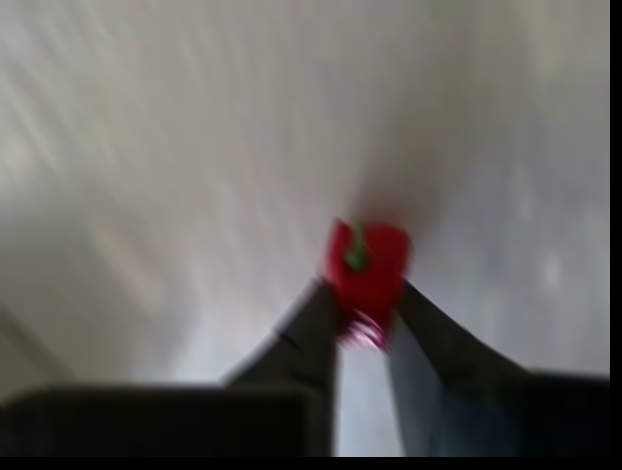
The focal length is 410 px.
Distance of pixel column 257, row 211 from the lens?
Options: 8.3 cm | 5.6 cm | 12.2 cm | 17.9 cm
12.2 cm
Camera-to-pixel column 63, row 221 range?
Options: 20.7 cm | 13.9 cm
13.9 cm
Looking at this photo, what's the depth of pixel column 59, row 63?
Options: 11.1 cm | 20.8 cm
11.1 cm
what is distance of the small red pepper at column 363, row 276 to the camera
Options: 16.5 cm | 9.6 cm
9.6 cm
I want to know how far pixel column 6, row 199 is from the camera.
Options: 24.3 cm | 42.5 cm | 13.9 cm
13.9 cm
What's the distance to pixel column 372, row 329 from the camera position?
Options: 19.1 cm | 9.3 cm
9.3 cm
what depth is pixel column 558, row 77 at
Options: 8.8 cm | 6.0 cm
8.8 cm
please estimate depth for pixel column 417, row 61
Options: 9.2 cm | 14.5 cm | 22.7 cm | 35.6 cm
9.2 cm
